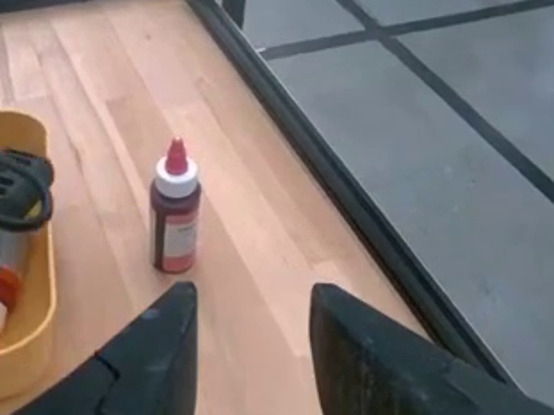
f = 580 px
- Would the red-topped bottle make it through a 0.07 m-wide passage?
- Yes
